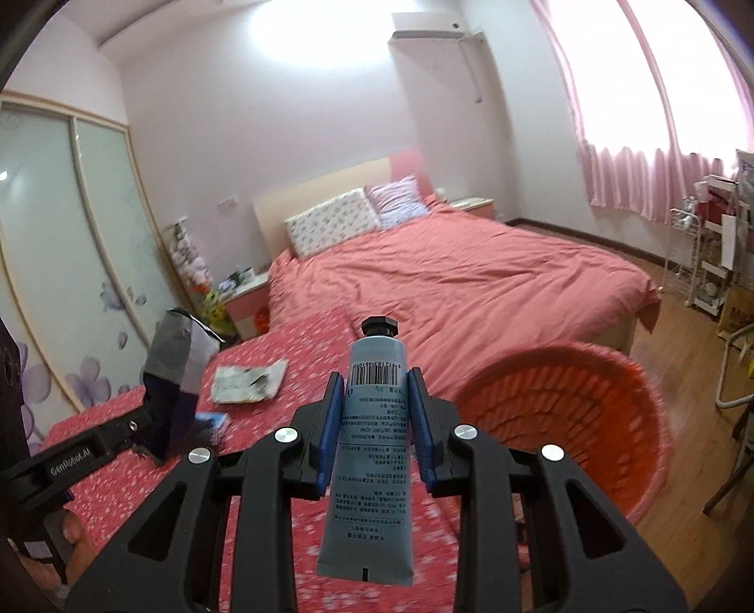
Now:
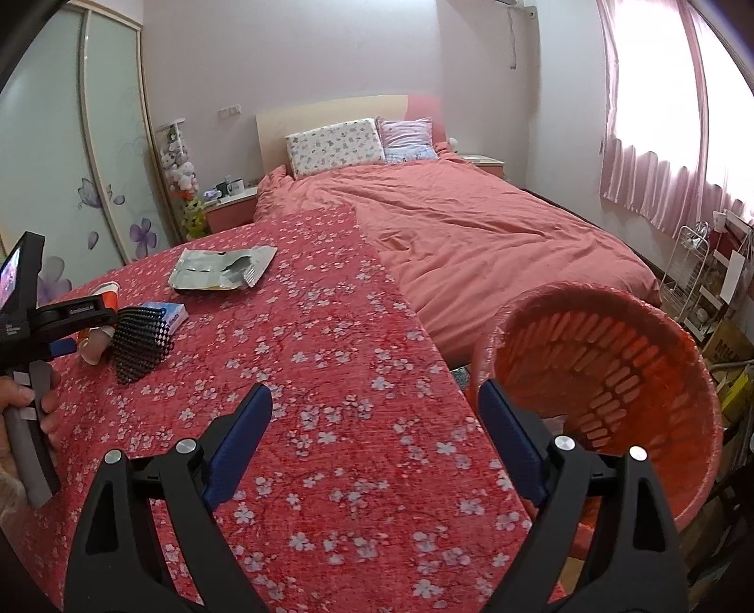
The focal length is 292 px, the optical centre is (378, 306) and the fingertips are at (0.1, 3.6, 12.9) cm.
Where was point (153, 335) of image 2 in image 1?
[208, 438]
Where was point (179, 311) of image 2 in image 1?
[224, 419]
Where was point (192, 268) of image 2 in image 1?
[227, 385]
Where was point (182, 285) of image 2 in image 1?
[222, 400]
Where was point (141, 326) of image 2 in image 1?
[198, 432]
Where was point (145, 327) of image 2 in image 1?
[201, 433]
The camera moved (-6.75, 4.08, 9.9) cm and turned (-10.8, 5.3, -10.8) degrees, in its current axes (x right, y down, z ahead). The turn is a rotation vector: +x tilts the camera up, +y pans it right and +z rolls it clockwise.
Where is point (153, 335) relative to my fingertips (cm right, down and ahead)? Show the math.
In image 1: (208, 438)
Lens distortion: too large to triangulate
Depth: about 20.3 cm
Right of the camera: about -20.1 cm
Down from the camera: about 2.6 cm
Offset = (right, down, depth) - fingertips = (-20.1, 2.6, 20.3) - (0.1, 3.6, 12.9) = (-20.2, -1.0, 7.4) cm
Would the fingertips close on that exact spot? no
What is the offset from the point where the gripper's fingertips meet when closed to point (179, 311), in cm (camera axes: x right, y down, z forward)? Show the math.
In image 1: (224, 419)
Lens distortion: too large to triangulate
Depth: about 23.3 cm
Right of the camera: about -19.1 cm
Down from the camera: about 0.4 cm
Offset = (right, down, depth) - fingertips = (-19.1, 0.4, 23.3) - (0.1, 3.6, 12.9) = (-19.2, -3.2, 10.4) cm
Would the fingertips close on that exact spot? no
